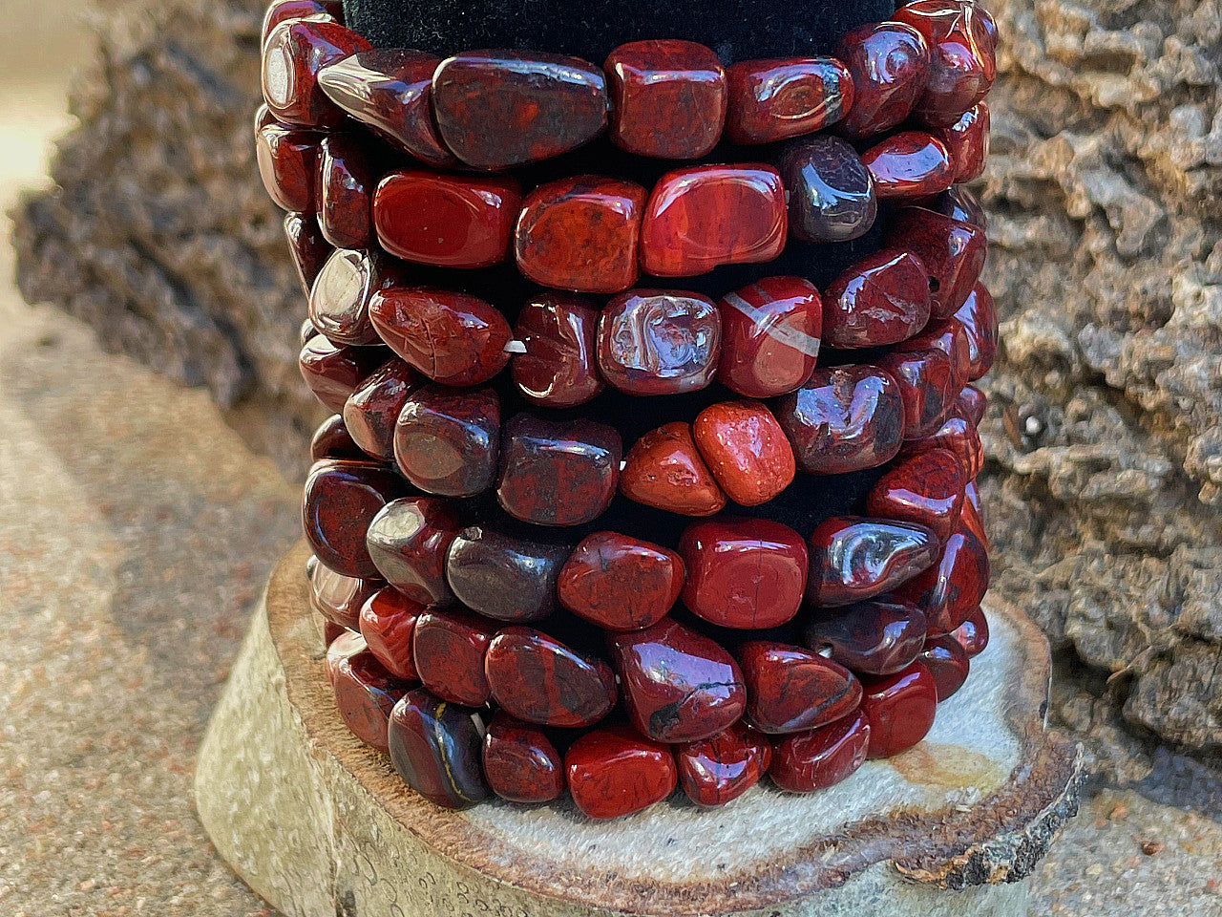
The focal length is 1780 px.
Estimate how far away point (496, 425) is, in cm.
18.3
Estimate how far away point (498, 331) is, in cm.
18.0
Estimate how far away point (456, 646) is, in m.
0.191
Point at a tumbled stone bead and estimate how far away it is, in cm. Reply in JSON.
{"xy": [517, 107], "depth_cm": 16.8}
